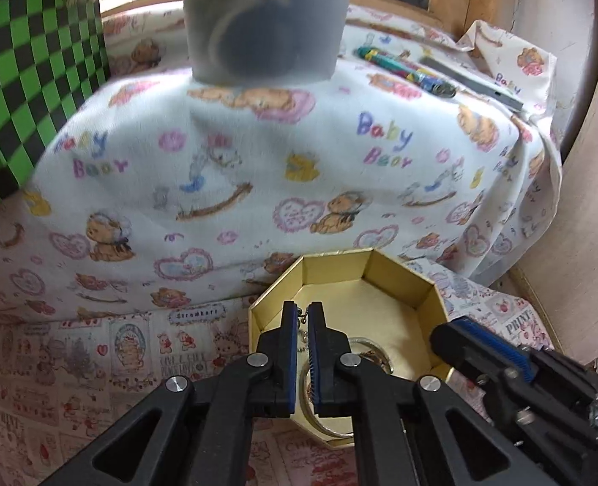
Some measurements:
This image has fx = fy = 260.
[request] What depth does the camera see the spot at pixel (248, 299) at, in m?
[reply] 0.187 metres
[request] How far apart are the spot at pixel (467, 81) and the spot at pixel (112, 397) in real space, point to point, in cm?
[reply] 34.7 centimetres
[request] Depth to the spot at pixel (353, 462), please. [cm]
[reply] 11.6 centimetres
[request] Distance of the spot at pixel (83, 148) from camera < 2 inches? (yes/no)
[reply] no
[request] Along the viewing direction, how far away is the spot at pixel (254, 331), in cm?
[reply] 14.3 centimetres
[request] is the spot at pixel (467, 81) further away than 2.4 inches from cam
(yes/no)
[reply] yes
